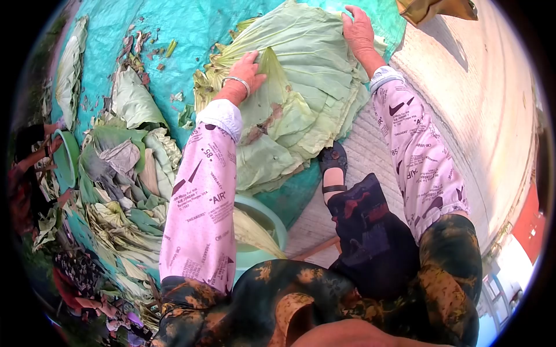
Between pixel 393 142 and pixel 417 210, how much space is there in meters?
0.141

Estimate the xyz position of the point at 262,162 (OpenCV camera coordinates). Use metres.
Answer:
(-0.043, -0.026, 0.473)

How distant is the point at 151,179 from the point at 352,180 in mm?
680

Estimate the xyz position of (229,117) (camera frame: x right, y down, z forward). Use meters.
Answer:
(-0.079, -0.089, 0.269)

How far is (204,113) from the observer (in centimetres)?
26.1

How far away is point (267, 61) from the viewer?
0.345m

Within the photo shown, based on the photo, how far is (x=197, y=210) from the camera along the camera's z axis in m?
0.207

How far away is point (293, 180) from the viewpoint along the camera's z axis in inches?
21.77

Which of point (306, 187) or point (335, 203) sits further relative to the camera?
point (306, 187)

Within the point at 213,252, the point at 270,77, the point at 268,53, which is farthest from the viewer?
the point at 270,77

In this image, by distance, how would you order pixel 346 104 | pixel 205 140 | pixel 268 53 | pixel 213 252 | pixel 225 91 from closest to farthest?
pixel 213 252
pixel 205 140
pixel 225 91
pixel 268 53
pixel 346 104

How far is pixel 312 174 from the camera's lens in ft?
1.805

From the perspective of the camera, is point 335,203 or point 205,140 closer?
point 205,140

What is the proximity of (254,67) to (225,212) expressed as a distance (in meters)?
0.293

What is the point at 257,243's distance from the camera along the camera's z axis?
0.567m

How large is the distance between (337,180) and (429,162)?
1.083 feet

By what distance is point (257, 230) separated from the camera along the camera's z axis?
21.60 inches

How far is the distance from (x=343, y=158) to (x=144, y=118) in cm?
58.6

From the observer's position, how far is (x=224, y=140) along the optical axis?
0.263 metres

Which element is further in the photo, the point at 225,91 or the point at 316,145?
the point at 316,145

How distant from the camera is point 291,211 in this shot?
586mm

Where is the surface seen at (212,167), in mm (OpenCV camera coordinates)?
(-92, -7, 233)

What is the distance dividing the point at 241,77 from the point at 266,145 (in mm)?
180
